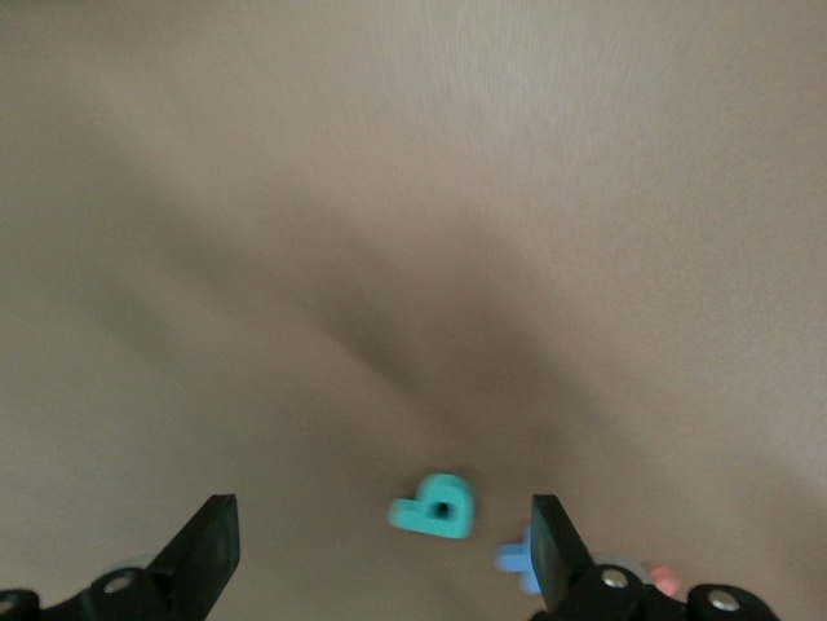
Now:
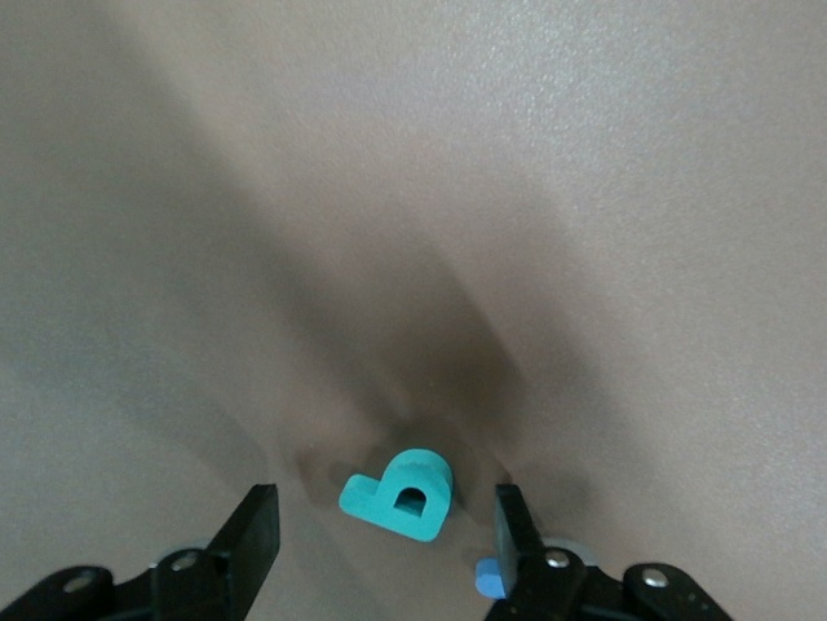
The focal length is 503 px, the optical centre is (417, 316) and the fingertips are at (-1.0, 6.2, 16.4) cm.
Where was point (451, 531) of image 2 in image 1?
[477, 528]
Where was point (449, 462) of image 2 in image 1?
[468, 480]
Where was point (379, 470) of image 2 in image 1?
[413, 493]
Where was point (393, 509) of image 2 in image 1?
[428, 519]
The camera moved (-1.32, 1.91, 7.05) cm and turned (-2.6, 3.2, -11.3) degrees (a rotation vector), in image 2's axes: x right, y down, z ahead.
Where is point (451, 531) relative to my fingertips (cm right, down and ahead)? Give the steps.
Match in image 1: (477, 528)
Lens distortion: small
With the camera's turn undone = (477, 528) rotated by (2.6, -3.2, 11.3) degrees = (409, 506)
Disparity in x = 409 − 451 = -42 px
Pixels from centre = 409 − 417 = -8 px
Depth = (focal length × move right − pixels from centre × move ahead) ÷ disparity = (503 × (-1.32) − (-8) × 7.05) ÷ (-42) = (-663.96 − (-56.4)) ÷ (-42) = -607.56 ÷ (-42) = 14.5 cm
Right of the camera = (x − centre x) × depth ÷ focal length = (451 − 417) × 14.5 ÷ 503 = 1.0 cm
Down from the camera = (y − centre y) × depth ÷ focal length = (531 − 316) × 14.5 ÷ 503 = 6.2 cm
Offset = (right, down, depth) − fingertips = (1.0, 6.2, 14.5) − (-1.0, 6.2, 16.4) = (2.0, 0.0, -1.9) cm
Is that point where the fingertips would close? maybe
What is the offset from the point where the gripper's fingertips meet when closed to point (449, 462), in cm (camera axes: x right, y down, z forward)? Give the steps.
Match in image 1: (468, 480)
Lens distortion: small
With the camera's turn undone = (468, 480) rotated by (2.6, -3.2, 11.3) degrees = (409, 459)
Disparity in x = 409 − 449 = -40 px
Pixels from centre = 409 − 417 = -8 px
Depth = (focal length × move right − pixels from centre × move ahead) ÷ disparity = (503 × (-1.32) − (-8) × 7.05) ÷ (-40) = (-663.96 − (-56.4)) ÷ (-40) = -607.56 ÷ (-40) = 15.2 cm
Right of the camera = (x − centre x) × depth ÷ focal length = (449 − 417) × 15.2 ÷ 503 = 1.0 cm
Down from the camera = (y − centre y) × depth ÷ focal length = (462 − 316) × 15.2 ÷ 503 = 4.4 cm
Offset = (right, down, depth) − fingertips = (1.0, 4.4, 15.2) − (-1.0, 6.2, 16.4) = (2.0, -1.8, -1.2) cm
Is that point where the fingertips would close? no
